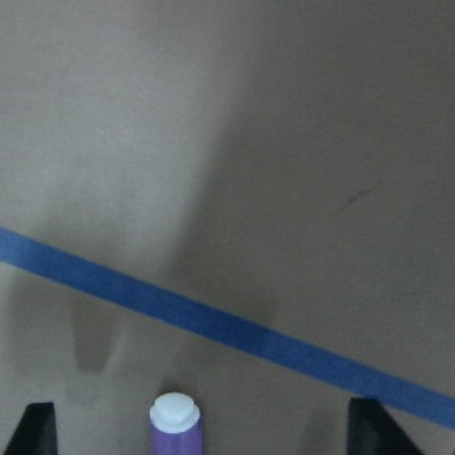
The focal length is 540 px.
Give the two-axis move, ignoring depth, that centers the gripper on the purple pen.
Left 8 mm, up 2 mm

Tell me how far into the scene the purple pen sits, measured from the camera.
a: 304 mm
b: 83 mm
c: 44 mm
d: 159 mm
d

